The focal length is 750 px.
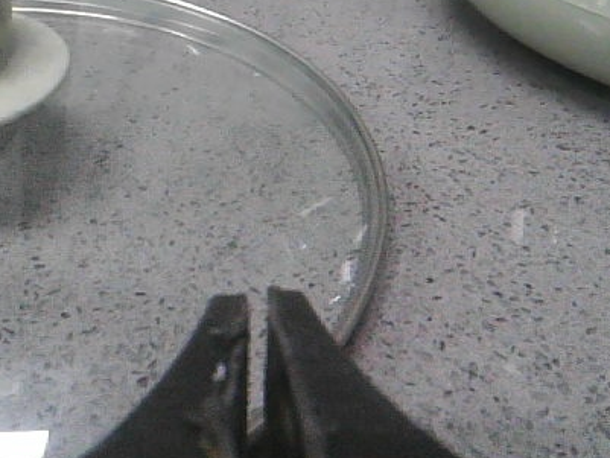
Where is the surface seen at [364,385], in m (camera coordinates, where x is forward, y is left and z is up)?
(0.087, -0.007, -0.017)

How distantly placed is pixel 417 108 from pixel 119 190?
112 millimetres

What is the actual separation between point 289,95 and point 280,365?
0.18 metres

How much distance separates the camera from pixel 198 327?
0.10 metres

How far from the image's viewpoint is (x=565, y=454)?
163 millimetres

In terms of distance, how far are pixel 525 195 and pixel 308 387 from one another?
164 millimetres

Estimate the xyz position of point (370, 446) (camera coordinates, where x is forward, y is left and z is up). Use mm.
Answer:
(72, -6, -20)

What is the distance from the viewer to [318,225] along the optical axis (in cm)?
20.9

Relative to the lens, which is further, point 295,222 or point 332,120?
point 332,120

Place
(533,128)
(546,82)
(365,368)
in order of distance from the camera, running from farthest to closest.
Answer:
(546,82) > (533,128) > (365,368)

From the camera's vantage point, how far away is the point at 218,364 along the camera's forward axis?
0.292 ft

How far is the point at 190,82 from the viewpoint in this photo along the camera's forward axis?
26.1cm

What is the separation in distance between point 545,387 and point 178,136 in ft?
0.42

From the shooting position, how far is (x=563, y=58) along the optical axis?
270 mm

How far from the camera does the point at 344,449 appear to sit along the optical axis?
72mm

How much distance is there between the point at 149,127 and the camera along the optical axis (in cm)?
23.7

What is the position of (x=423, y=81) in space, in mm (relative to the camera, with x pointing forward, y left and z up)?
(281, -44, 55)

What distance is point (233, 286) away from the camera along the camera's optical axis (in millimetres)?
187

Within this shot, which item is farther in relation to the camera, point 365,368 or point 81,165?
point 81,165

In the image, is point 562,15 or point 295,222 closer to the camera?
point 295,222

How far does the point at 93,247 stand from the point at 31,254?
15mm

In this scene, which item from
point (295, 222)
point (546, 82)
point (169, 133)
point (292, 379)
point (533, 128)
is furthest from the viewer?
point (546, 82)

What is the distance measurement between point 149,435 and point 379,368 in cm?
10.7
